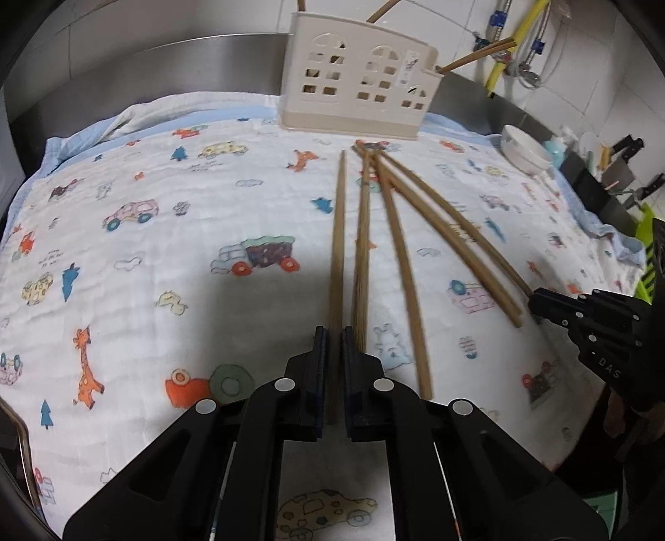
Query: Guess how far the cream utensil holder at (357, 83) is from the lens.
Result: 225 mm
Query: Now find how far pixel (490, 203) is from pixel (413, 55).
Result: 194 mm
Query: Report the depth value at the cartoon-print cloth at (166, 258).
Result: 136 mm
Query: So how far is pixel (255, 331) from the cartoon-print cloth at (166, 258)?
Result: 76 mm
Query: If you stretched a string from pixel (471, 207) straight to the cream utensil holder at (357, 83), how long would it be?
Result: 182 mm
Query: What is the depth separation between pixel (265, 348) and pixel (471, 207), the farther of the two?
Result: 117 mm
